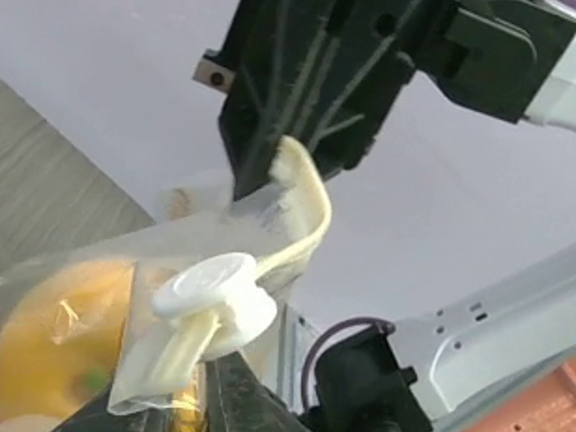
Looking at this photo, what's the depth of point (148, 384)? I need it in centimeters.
11
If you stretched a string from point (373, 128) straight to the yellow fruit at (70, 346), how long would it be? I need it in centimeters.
18
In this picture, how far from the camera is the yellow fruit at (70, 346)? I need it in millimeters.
156
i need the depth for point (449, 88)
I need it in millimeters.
370
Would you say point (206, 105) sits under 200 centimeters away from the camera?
yes
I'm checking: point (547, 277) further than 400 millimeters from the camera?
yes
